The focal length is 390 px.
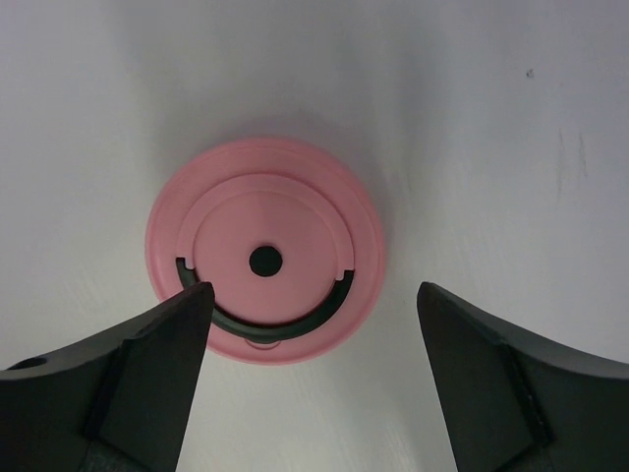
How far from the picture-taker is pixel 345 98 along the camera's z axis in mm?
184

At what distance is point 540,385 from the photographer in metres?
0.066

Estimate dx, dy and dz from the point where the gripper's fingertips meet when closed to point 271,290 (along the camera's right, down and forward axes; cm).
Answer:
(-2.2, 0.7, 5.1)

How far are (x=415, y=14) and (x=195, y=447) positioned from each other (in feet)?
0.936

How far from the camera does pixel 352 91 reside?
18.3 centimetres

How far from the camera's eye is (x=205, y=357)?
0.764ft

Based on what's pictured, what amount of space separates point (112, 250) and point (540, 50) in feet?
0.782

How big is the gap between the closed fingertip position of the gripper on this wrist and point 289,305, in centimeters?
5.7

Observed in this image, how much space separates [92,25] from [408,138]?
15.7 cm

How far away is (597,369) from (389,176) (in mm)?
143

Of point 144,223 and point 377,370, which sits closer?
point 144,223

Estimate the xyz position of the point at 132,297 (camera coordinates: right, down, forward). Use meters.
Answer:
(-0.107, 0.033, 0.220)

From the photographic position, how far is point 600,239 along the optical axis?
0.205 metres

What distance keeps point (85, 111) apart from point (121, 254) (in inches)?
2.96

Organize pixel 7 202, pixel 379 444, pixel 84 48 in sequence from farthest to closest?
pixel 379 444
pixel 7 202
pixel 84 48

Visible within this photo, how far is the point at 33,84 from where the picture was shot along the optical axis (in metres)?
0.184

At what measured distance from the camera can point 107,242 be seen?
0.688ft

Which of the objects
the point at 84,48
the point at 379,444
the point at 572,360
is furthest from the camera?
the point at 379,444

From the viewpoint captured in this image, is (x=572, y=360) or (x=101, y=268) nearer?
(x=572, y=360)

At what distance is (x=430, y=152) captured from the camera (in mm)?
192

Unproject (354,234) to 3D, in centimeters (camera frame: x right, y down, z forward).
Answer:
(1.8, -0.3, 19.0)

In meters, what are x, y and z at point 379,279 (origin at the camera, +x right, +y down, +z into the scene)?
(0.031, 0.020, 0.197)

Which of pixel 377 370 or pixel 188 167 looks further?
pixel 377 370

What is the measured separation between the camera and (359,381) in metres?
0.237

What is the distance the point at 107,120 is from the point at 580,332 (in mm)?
284

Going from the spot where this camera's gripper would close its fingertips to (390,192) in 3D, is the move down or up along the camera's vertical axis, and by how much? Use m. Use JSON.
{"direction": "up", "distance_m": 0.044}

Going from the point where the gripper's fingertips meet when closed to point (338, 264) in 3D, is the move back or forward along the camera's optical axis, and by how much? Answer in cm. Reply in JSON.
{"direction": "forward", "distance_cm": 4.4}
